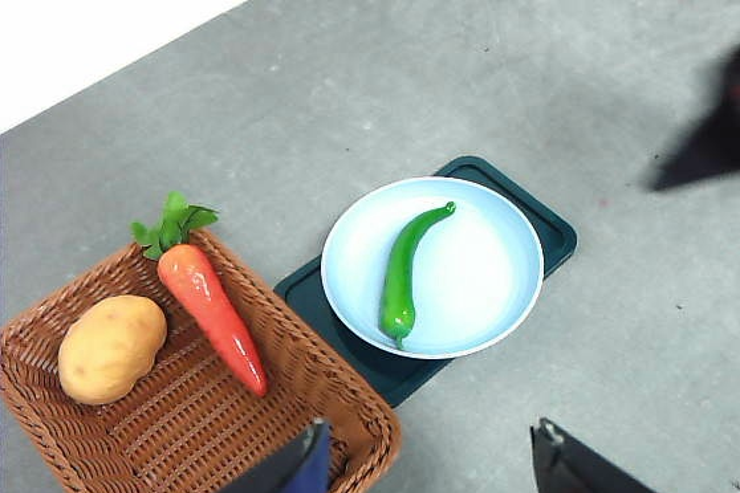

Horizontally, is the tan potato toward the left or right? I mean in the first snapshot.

left

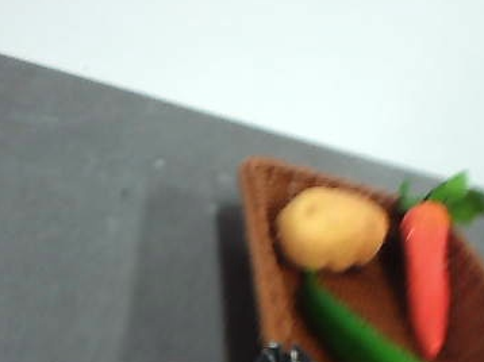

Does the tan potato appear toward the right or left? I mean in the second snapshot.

right

